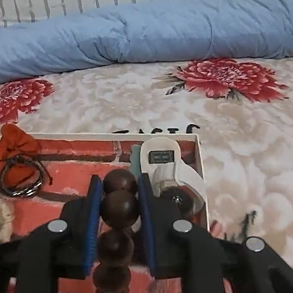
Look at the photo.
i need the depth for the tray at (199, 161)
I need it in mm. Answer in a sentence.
The z-distance from the camera to the tray at (199, 161) is 310 mm.
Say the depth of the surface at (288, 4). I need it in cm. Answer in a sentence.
The range from the camera to the surface at (288, 4) is 58.5 cm.
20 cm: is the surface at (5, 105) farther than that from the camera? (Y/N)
Y
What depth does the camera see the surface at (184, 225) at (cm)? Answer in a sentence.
The camera sees the surface at (184, 225) at a depth of 8.2 cm.
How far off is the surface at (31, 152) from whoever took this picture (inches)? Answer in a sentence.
The distance from the camera to the surface at (31, 152) is 13.6 in.
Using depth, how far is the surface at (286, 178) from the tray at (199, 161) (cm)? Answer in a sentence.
The distance from the surface at (286, 178) to the tray at (199, 161) is 12.9 cm.
